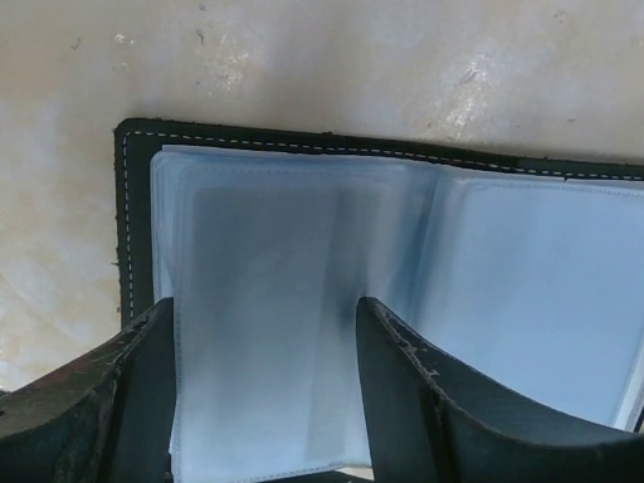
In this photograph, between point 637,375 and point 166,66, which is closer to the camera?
point 166,66

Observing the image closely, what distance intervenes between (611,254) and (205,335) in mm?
109

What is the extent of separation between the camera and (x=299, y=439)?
6.29 inches

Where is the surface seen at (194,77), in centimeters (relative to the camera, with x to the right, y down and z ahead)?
(-3.2, -4.1, 13.2)

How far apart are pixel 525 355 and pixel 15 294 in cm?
14.5

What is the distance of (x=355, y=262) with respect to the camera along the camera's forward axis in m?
0.144

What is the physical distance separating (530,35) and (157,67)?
0.091 meters

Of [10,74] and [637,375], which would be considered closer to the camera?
[10,74]

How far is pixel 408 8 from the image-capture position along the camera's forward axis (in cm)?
13.0

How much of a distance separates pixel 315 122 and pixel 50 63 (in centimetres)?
6.7

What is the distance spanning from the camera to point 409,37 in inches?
5.21

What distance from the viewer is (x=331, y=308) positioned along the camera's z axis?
14.7 cm

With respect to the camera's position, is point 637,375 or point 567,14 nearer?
point 567,14

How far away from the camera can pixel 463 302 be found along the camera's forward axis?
0.146 metres

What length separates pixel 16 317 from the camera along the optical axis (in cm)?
15.4

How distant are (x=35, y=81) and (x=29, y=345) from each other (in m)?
0.078

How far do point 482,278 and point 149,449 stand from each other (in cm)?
9.1

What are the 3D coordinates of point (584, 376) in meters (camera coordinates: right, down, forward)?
(0.073, 0.038, 0.158)

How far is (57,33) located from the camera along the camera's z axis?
127 millimetres

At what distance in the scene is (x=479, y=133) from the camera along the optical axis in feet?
0.465

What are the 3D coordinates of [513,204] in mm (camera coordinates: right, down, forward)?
(48, -9, 139)
